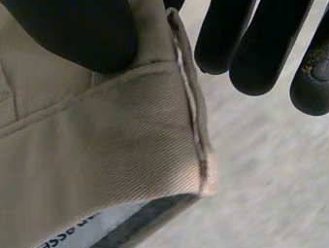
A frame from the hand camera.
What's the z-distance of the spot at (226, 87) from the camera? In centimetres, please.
~73.1 cm
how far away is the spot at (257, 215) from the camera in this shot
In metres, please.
~0.686 m
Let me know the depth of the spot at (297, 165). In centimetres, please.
~67.7 cm
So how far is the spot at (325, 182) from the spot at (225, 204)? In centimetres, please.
~18.3 cm
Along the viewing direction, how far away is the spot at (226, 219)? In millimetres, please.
~700 mm
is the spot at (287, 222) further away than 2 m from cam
no
